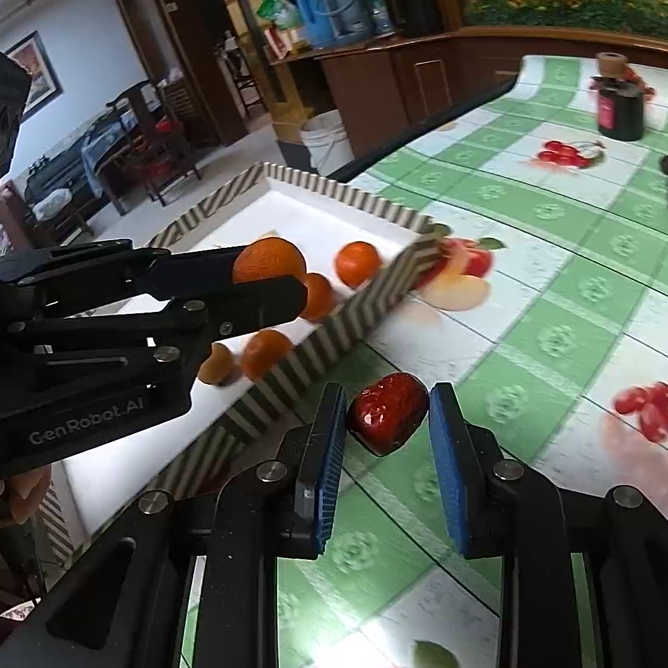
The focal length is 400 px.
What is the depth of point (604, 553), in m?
0.06
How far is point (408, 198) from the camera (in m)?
0.35
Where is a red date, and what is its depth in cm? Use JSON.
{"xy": [387, 412], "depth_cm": 11.0}
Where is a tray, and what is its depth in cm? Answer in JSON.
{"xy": [312, 219], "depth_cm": 34.1}
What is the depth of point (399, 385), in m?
0.12
